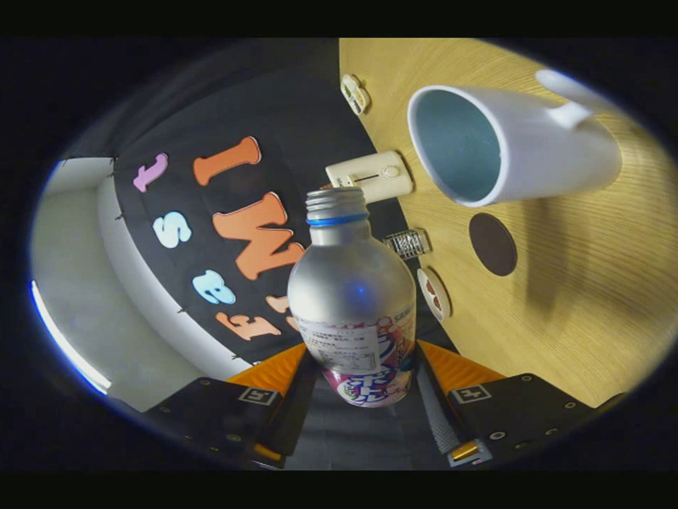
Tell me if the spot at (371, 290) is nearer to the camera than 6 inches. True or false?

True.

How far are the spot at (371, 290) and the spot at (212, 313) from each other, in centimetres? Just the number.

126.0

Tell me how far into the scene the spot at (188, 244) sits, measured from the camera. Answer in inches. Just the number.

34.9

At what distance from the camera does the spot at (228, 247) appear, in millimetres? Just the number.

898

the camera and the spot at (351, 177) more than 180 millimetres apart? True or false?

True.

